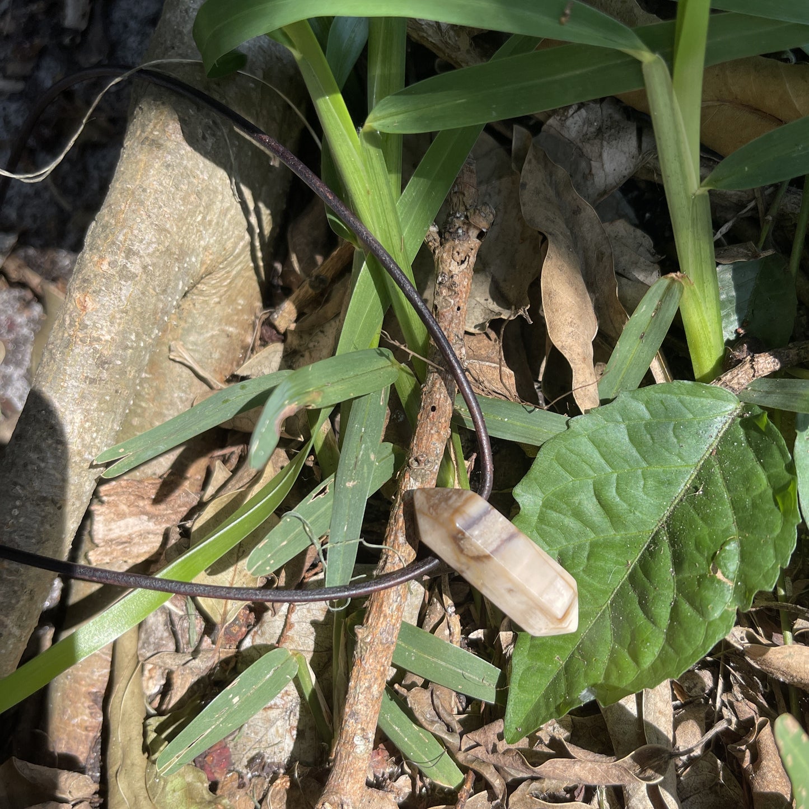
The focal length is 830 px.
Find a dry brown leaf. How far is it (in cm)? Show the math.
Location: (571, 270)
Edges: (534, 144), (598, 403)
Apparent size = sqrt((598 - 534)**2 + (403 - 144)**2) = 267 px
Physical size ~ 5.4 cm
Depth = focal length * physical size / apparent size = 830 * 5.4 / 267 = 16.8 cm
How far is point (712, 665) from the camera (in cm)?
16.4
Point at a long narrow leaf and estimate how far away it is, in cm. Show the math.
Location: (354, 483)
Edges: (334, 585), (374, 392)
Apparent size = sqrt((374 - 334)**2 + (585 - 392)**2) = 197 px
Physical size ~ 3.6 cm
Depth = focal length * physical size / apparent size = 830 * 3.6 / 197 = 15.2 cm
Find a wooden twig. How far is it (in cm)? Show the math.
Location: (312, 287)
Edges: (274, 327), (352, 245)
Apparent size = sqrt((352 - 274)**2 + (327 - 245)**2) = 113 px
Physical size ~ 2.5 cm
Depth = focal length * physical size / apparent size = 830 * 2.5 / 113 = 18.4 cm
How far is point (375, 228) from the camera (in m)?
0.152
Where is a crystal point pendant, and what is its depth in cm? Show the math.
Location: (497, 560)
Edges: (415, 490), (575, 626)
Apparent size = sqrt((575 - 415)**2 + (626 - 490)**2) = 210 px
Physical size ~ 3.5 cm
Depth = focal length * physical size / apparent size = 830 * 3.5 / 210 = 13.8 cm
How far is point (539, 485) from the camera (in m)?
0.146
